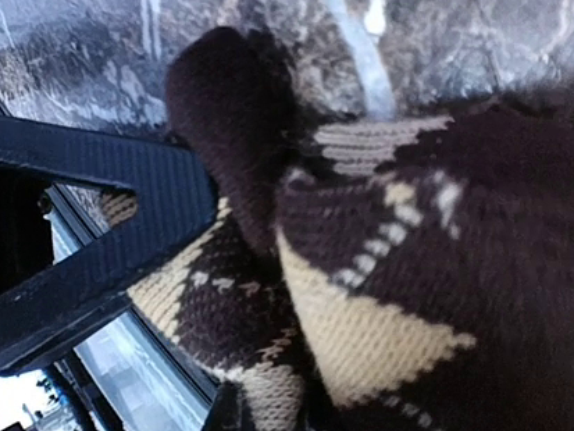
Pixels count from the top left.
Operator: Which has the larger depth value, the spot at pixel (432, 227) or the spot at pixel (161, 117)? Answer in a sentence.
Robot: Looking at the spot at pixel (432, 227) and the spot at pixel (161, 117), the one further back is the spot at pixel (161, 117).
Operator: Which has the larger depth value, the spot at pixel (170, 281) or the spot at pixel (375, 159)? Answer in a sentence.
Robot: Looking at the spot at pixel (170, 281) and the spot at pixel (375, 159), the one further back is the spot at pixel (170, 281).
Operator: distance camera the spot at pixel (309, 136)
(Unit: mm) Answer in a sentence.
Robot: The depth at the spot at pixel (309, 136) is 80mm.
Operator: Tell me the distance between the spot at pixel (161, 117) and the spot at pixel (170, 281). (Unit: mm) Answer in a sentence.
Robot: Measured point to point, the spot at pixel (161, 117) and the spot at pixel (170, 281) are 51mm apart.
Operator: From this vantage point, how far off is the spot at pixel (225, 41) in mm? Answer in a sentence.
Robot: From the viewpoint of this photo, the spot at pixel (225, 41) is 79mm away.
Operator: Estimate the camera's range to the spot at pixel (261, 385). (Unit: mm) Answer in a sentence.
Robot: The spot at pixel (261, 385) has a depth from the camera of 77mm.
